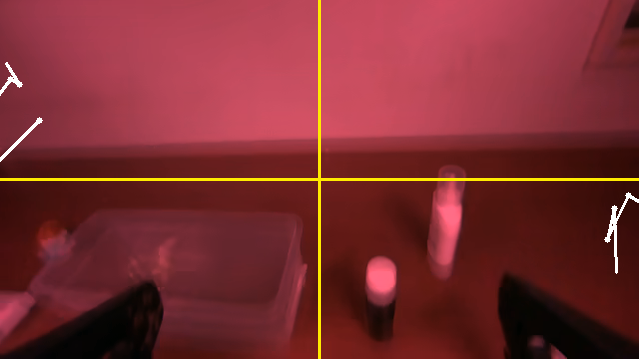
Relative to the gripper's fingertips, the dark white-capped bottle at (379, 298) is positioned 6.1cm to the right, 16.9cm down and 17.0cm forward.
